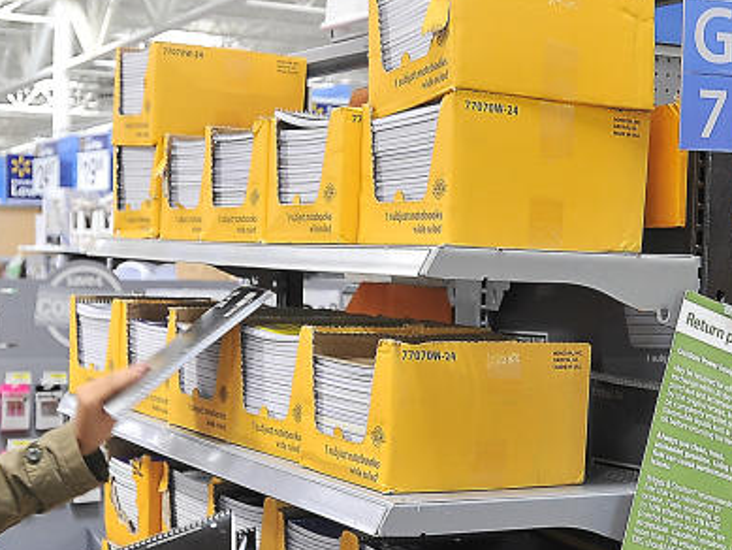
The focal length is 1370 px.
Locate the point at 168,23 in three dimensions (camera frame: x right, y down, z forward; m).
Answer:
(-2.49, -3.20, 17.93)

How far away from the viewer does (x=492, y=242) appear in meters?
2.00

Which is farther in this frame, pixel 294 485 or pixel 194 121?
pixel 194 121

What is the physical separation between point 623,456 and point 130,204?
1372 millimetres

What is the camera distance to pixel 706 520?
6.68ft

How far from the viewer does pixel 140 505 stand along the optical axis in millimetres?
3227

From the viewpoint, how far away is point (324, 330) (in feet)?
7.69

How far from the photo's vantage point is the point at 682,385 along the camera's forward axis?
2.03 meters

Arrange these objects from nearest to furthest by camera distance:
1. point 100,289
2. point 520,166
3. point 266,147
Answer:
point 520,166 → point 266,147 → point 100,289

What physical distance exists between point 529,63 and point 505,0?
0.32 ft

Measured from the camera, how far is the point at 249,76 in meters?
3.05

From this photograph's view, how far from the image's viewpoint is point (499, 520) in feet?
6.59

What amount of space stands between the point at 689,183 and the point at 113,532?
187cm

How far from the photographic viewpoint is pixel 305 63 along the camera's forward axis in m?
3.18

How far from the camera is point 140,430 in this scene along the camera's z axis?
2.99m

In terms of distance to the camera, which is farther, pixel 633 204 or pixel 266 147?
pixel 266 147

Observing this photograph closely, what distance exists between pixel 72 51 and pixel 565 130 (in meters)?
20.9

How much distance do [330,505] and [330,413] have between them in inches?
7.3

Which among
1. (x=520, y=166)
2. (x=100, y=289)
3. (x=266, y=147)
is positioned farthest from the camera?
(x=100, y=289)

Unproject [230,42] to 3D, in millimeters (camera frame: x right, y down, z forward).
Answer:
(-2340, -4066, 24475)

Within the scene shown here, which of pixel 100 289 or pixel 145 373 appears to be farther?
pixel 100 289

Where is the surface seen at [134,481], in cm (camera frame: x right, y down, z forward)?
(-53, 48, 326)

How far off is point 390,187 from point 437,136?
177 mm
